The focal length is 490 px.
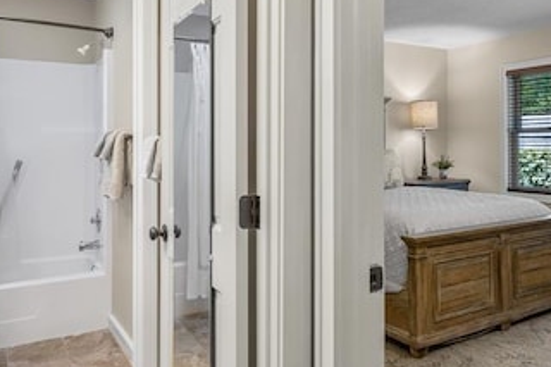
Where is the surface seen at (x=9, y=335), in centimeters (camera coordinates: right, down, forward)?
(-165, 94, 334)

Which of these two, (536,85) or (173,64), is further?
(536,85)

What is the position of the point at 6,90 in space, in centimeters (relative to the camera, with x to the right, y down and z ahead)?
(-199, -71, 383)

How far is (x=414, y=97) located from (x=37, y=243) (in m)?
4.33

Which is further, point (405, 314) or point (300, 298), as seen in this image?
point (405, 314)

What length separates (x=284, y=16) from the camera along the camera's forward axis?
1.16 meters

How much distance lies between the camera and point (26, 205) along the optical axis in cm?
398

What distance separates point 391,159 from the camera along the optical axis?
19.0ft

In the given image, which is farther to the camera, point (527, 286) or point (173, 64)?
point (527, 286)

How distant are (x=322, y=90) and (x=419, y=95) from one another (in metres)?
5.19

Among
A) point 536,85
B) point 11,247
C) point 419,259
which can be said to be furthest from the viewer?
point 536,85

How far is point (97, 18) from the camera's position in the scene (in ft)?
12.9

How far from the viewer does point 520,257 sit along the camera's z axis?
133 inches

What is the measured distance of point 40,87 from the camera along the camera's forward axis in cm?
394

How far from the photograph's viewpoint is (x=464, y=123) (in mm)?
6026

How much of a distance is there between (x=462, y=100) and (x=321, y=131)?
17.8 ft

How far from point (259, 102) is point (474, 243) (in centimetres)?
239

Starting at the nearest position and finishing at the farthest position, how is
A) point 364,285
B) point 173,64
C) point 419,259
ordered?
point 364,285, point 173,64, point 419,259

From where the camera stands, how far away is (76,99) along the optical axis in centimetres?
405

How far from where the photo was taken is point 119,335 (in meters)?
3.29

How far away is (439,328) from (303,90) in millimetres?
2336

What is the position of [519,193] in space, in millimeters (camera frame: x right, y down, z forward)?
(2795, 111, 5446)

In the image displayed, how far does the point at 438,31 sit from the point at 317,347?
482 cm
